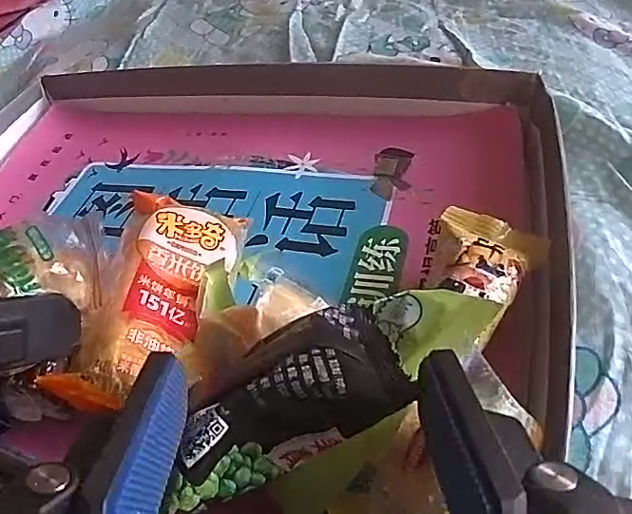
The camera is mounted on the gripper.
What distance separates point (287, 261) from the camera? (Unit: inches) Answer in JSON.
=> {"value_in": 9.0}
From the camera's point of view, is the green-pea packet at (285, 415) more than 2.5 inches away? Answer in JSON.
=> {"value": true}
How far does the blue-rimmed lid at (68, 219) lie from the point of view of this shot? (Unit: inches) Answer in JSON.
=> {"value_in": null}
